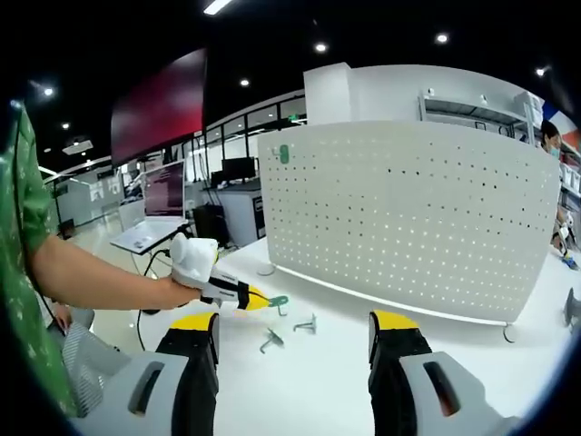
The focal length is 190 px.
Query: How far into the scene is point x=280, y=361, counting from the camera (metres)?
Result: In camera coordinates, point x=280, y=361 has a depth of 0.261 metres.
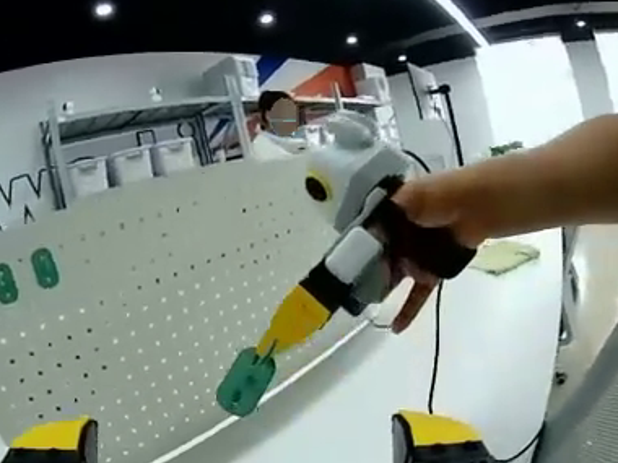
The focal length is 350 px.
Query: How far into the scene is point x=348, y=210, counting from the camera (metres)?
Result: In camera coordinates, point x=348, y=210 has a depth of 0.260 metres.
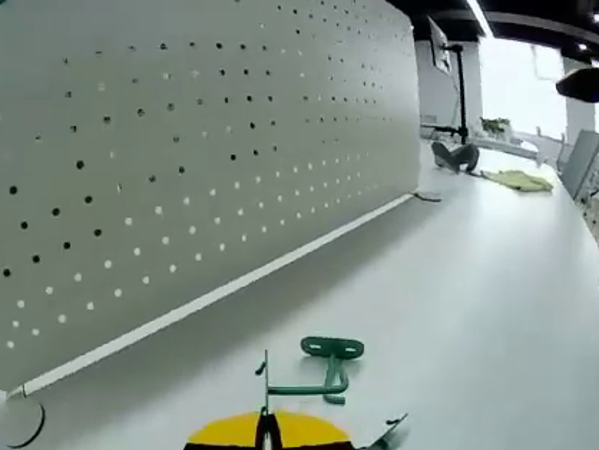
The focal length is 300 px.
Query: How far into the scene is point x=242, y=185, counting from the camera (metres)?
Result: In camera coordinates, point x=242, y=185 has a depth of 0.276 metres.
